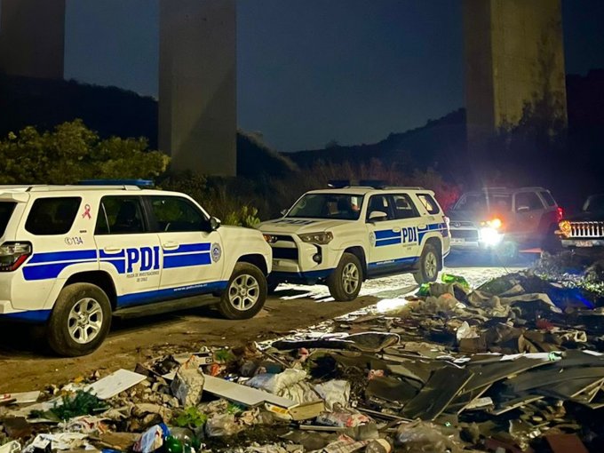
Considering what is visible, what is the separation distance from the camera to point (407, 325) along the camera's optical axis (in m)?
8.58

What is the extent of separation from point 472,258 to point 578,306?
332 inches

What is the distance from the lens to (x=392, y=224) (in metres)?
11.4

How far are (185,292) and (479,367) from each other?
12.6ft

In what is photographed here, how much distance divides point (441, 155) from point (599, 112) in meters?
11.1

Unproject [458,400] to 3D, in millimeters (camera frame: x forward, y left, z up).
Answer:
(5280, -1284, -1423)

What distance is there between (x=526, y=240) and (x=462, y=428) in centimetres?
1119

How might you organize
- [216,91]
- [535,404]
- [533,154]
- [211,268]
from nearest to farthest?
[535,404]
[211,268]
[216,91]
[533,154]

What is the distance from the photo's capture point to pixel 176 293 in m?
8.01

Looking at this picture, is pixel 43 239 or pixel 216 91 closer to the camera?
pixel 43 239

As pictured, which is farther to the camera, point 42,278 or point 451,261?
point 451,261

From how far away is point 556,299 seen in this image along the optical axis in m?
9.68

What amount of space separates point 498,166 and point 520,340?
24.7 meters

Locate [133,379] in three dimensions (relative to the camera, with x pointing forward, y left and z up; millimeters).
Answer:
(5815, 1530, -1393)

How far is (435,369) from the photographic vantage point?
617 centimetres

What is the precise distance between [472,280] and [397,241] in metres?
2.39

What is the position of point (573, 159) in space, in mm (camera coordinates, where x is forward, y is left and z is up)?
(33355, -14008, 3462)

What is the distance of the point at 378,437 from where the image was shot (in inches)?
185

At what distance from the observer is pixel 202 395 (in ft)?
18.4

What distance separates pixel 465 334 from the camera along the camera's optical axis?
7.56 metres

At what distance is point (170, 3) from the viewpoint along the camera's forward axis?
71.3ft

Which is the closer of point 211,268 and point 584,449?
point 584,449

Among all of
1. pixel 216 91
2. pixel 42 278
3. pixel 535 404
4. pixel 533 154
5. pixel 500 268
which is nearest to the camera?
pixel 535 404
